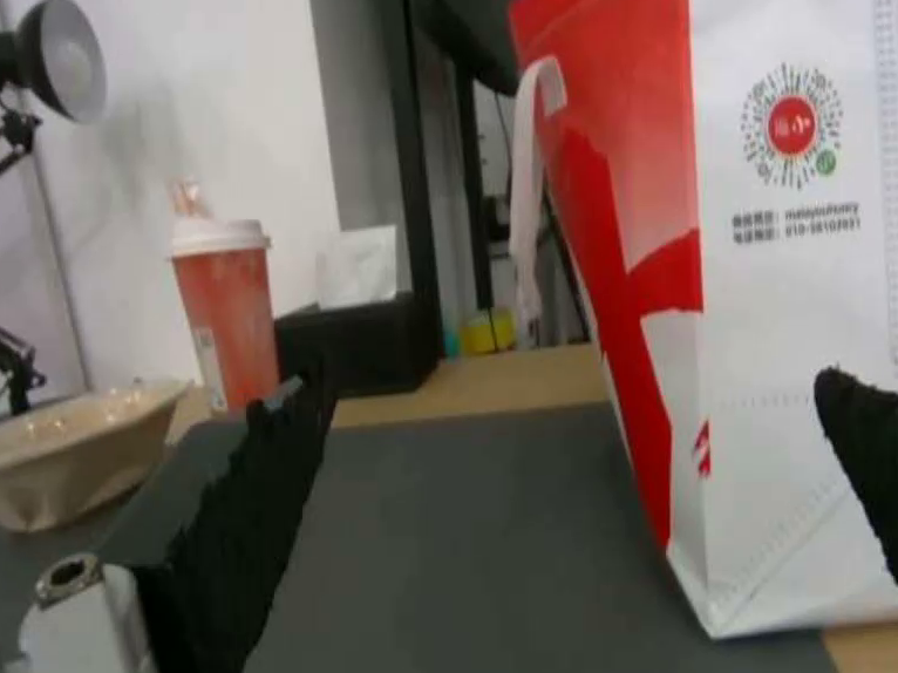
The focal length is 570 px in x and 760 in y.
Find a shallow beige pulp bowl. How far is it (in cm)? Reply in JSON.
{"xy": [66, 450], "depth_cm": 50.7}
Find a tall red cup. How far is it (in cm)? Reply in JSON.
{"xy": [224, 313], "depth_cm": 50.0}
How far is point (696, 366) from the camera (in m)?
0.29
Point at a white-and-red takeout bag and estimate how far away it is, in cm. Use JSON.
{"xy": [809, 274], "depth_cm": 27.4}
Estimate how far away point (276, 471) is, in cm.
9.2
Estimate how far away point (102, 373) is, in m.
1.05
